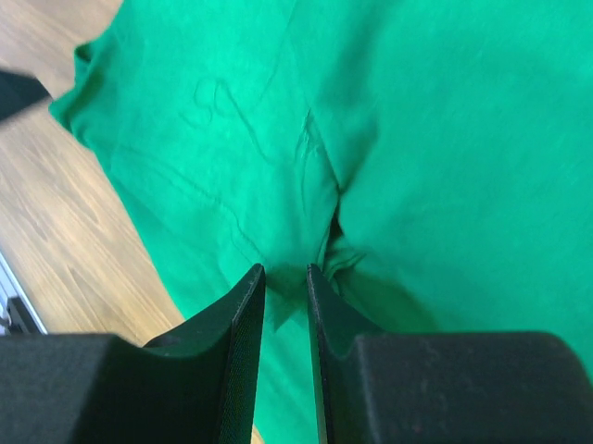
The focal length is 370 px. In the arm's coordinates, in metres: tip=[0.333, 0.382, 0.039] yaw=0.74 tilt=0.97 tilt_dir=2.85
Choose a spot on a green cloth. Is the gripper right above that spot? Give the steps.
Green cloth: pixel (396, 143)
Spot straight below the gripper: (295, 268)
Gap right in the picture ≈ 0.043 m
Gap up in the picture ≈ 0.049 m
Picture right, in the arm's axes = (cos(yaw), sin(yaw)) = (cos(0.74), sin(0.74)) = (0.738, 0.674)
Picture up, in the arm's axes = (-sin(yaw), cos(yaw)) = (-0.674, 0.738)
Move = gap right × picture right + gap up × picture up = 0.043 × (0.738, 0.674) + 0.049 × (-0.674, 0.738) = (-0.001, 0.065) m
Goal = tip + move = (0.333, 0.382) + (-0.001, 0.065) = (0.332, 0.447) m
Distance to move = √((-0.001)² + 0.065²) = 0.065 m
Lined up (within 0.02 m)? 0.065 ≥ 0.02, so no
